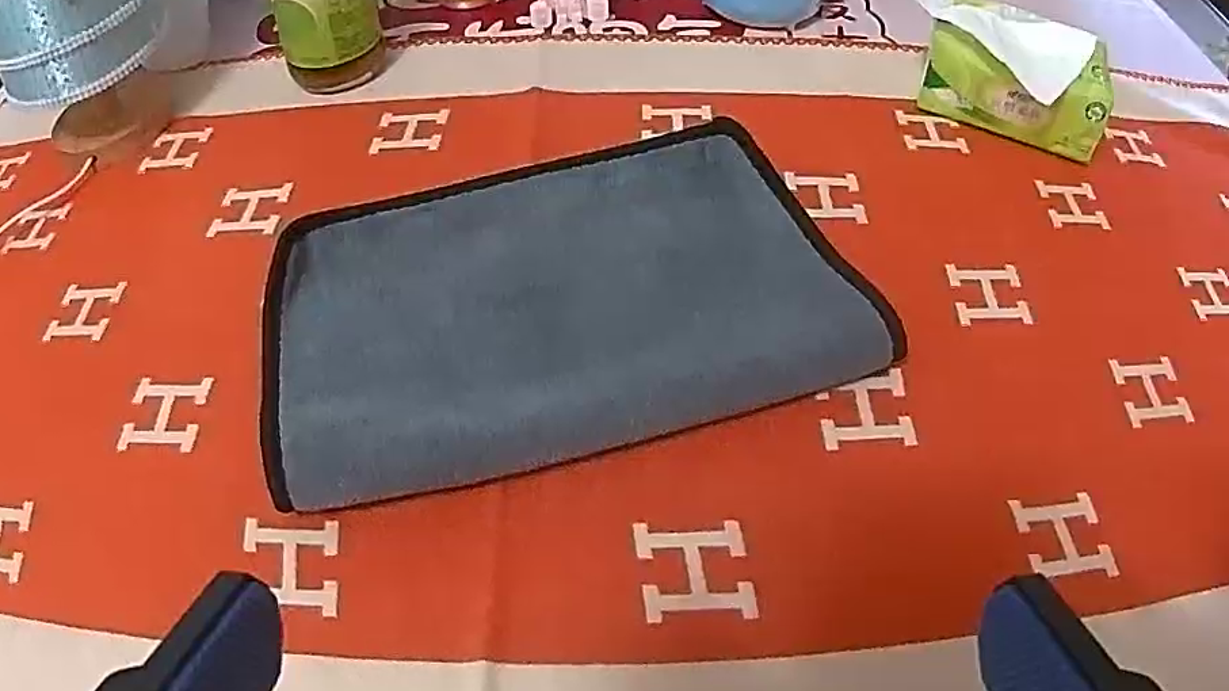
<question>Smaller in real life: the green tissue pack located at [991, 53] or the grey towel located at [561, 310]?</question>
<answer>The green tissue pack.</answer>
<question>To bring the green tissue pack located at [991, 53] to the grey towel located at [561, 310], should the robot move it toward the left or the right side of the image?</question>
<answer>Left.</answer>
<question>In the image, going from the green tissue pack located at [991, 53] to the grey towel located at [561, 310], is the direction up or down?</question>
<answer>Down.</answer>
